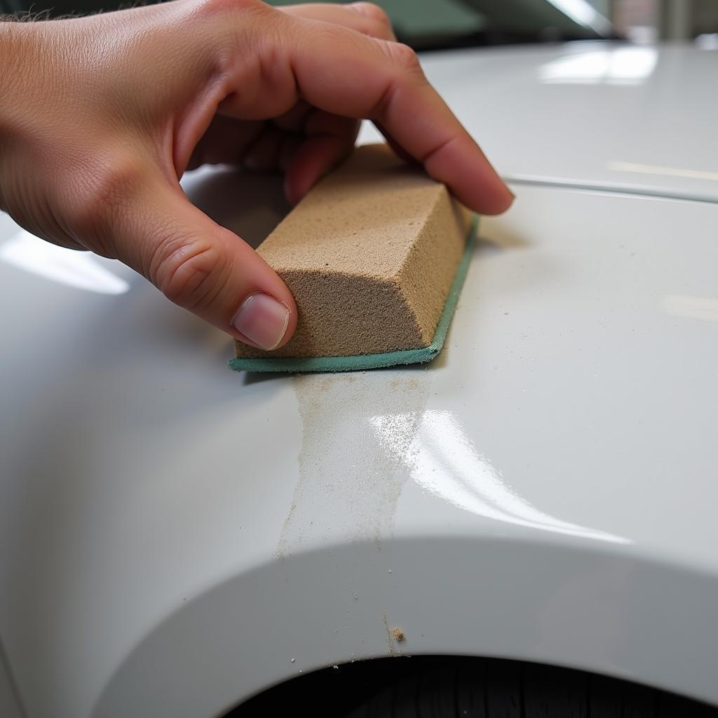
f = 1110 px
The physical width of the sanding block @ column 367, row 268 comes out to 0.06 m.
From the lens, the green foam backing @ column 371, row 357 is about 0.34 m away.
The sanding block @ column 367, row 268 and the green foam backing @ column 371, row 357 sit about 0.03 m from each other.
